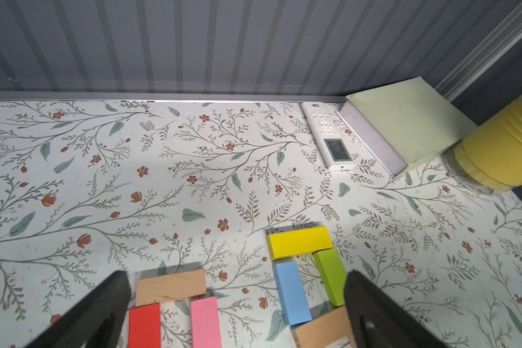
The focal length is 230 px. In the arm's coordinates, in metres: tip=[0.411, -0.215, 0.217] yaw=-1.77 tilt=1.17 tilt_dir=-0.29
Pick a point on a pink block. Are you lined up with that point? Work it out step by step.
Pink block: pixel (205, 326)
Spot straight below the gripper: (200, 324)
Offset right in the picture ≈ 0.007 m
Offset up in the picture ≈ -0.003 m
Picture right, in the arm's axes = (cos(yaw), sin(yaw)) = (cos(-1.77), sin(-1.77)) = (-0.198, -0.980)
Picture up, in the arm's axes = (-sin(yaw), cos(yaw)) = (0.980, -0.198)
Move = offset right × picture right + offset up × picture up = 0.007 × (-0.198, -0.980) + (-0.003) × (0.980, -0.198) = (-0.004, -0.006) m
Goal = tip + move = (0.411, -0.215) + (-0.004, -0.006) = (0.407, -0.221) m
Length of the move = √((-0.004)² + (-0.006)²) = 0.007 m
Lined up (within 0.02 m)? 0.007 < 0.02, so yes
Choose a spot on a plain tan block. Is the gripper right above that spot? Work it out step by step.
Plain tan block: pixel (172, 287)
Spot straight below the gripper: (200, 324)
Offset right in the picture ≈ -0.034 m
Offset up in the picture ≈ 0.031 m
Picture right, in the arm's axes = (cos(yaw), sin(yaw)) = (cos(-1.77), sin(-1.77)) = (-0.198, -0.980)
Picture up, in the arm's axes = (-sin(yaw), cos(yaw)) = (0.980, -0.198)
Move = offset right × picture right + offset up × picture up = -0.034 × (-0.198, -0.980) + 0.031 × (0.980, -0.198) = (0.037, 0.027) m
Goal = tip + move = (0.411, -0.215) + (0.037, 0.027) = (0.448, -0.188) m
Length of the move = √(0.037² + 0.027²) = 0.046 m
Lined up (within 0.02 m)? 0.046 ≥ 0.02, so no
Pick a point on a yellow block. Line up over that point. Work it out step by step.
Yellow block: pixel (304, 241)
Spot straight below the gripper: (200, 324)
Offset right in the picture ≈ 0.133 m
Offset up in the picture ≈ 0.088 m
Picture right, in the arm's axes = (cos(yaw), sin(yaw)) = (cos(-1.77), sin(-1.77)) = (-0.198, -0.980)
Picture up, in the arm's axes = (-sin(yaw), cos(yaw)) = (0.980, -0.198)
Move = offset right × picture right + offset up × picture up = 0.133 × (-0.198, -0.980) + 0.088 × (0.980, -0.198) = (0.060, -0.148) m
Goal = tip + move = (0.411, -0.215) + (0.060, -0.148) = (0.471, -0.363) m
Length of the move = √(0.060² + (-0.148)²) = 0.160 m
Lined up before moving (within 0.02 m)? 0.160 ≥ 0.02, so no
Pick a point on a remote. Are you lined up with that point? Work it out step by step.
Remote: pixel (335, 155)
Spot straight below the gripper: (200, 324)
Offset right in the picture ≈ 0.219 m
Offset up in the picture ≈ 0.233 m
Picture right, in the arm's axes = (cos(yaw), sin(yaw)) = (cos(-1.77), sin(-1.77)) = (-0.198, -0.980)
Picture up, in the arm's axes = (-sin(yaw), cos(yaw)) = (0.980, -0.198)
Move = offset right × picture right + offset up × picture up = 0.219 × (-0.198, -0.980) + 0.233 × (0.980, -0.198) = (0.185, -0.261) m
Goal = tip + move = (0.411, -0.215) + (0.185, -0.261) = (0.596, -0.476) m
Length of the move = √(0.185² + (-0.261)²) = 0.320 m
Lined up (within 0.02 m)? 0.320 ≥ 0.02, so no
